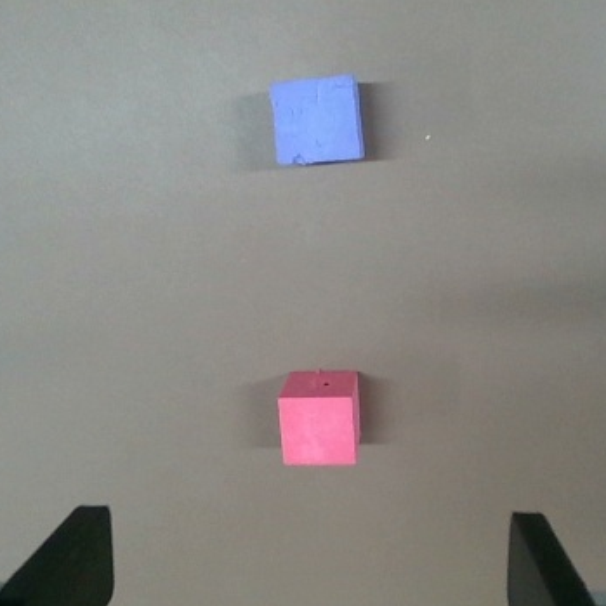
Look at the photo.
Operator: Looking through the wrist camera, do I go up or down to face the purple-blue cube at (316,124) head-on?
Robot: Up
Operator: Would a 52 cm advance of the TCP along its approach vector fall short of the pinkish-red cube at (316,421)? Yes or no?
Robot: No
Operator: In gripper-forward terms, how far away is the purple-blue cube at (316,124) from the tips, in cm?
Robot: 33.7 cm
